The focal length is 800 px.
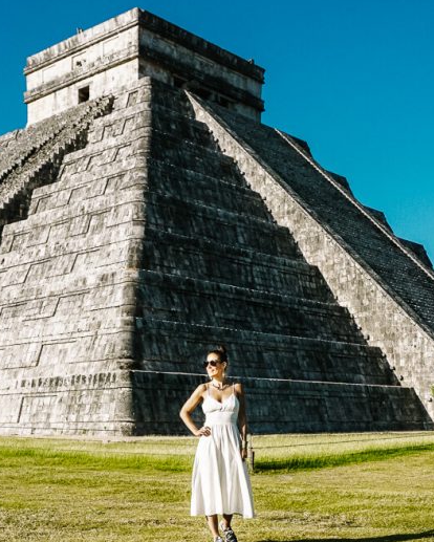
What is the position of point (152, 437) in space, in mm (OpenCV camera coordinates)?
(-1352, 3491, 16523)

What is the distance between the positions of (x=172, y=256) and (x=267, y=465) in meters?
10.7

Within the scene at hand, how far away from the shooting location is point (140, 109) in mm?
29333

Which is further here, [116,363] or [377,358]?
[377,358]

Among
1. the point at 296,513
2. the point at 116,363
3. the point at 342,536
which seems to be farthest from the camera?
the point at 116,363

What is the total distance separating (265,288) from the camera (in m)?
24.8

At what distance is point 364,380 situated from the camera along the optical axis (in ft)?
79.1

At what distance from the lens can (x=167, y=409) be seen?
1773 centimetres

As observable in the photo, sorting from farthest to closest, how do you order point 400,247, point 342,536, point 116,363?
point 400,247 → point 116,363 → point 342,536

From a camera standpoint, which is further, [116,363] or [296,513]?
[116,363]

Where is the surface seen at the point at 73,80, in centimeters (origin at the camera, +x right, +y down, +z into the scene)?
(-636, -845, 3671)

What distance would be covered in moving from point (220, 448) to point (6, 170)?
26.2 metres

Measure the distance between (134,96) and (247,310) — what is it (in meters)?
12.7

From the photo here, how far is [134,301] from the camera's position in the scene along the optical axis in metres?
19.5

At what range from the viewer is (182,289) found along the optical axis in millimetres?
21195

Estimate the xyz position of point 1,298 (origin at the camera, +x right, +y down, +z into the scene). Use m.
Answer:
(-6.29, 0.82, 23.58)

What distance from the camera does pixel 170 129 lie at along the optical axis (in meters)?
29.1

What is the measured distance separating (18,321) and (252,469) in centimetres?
1195

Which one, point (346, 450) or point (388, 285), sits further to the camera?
point (388, 285)

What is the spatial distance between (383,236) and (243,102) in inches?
429

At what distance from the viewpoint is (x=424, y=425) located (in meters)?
24.2

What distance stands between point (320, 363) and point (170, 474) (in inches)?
481

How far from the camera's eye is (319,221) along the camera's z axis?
2838 centimetres
